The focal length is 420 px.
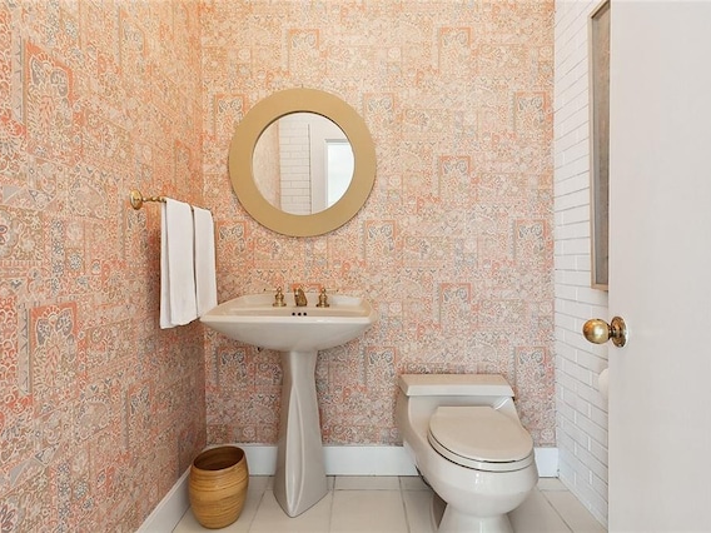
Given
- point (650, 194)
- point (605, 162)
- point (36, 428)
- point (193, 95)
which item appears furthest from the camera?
point (193, 95)

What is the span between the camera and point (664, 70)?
2.09 feet

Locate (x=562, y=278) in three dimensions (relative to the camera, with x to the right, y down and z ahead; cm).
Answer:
(94, 5, 190)

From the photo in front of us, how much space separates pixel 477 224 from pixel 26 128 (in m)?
1.68

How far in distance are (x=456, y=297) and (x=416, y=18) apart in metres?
1.32

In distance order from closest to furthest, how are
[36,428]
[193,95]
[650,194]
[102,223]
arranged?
[650,194], [36,428], [102,223], [193,95]

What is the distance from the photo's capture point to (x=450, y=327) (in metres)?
1.99

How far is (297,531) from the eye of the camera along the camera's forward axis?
1.60 meters

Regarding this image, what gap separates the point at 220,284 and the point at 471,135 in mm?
1382

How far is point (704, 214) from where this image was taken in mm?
555

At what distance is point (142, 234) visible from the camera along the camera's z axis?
4.80 ft

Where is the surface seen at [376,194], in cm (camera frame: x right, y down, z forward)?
(10, -34, 198)

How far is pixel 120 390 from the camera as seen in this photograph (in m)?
1.31

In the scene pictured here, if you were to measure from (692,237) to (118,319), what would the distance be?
4.65 feet

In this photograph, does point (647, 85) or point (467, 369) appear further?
point (467, 369)

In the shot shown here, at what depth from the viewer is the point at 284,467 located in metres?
1.73

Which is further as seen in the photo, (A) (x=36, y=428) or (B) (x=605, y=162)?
(B) (x=605, y=162)

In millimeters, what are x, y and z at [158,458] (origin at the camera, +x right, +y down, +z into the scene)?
(-722, 704, 1543)

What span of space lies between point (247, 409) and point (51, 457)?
1.06 metres

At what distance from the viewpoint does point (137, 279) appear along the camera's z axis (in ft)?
4.67

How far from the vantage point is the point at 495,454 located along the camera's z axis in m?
1.31

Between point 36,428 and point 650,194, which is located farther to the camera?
point 36,428

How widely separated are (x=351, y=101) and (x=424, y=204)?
60 centimetres
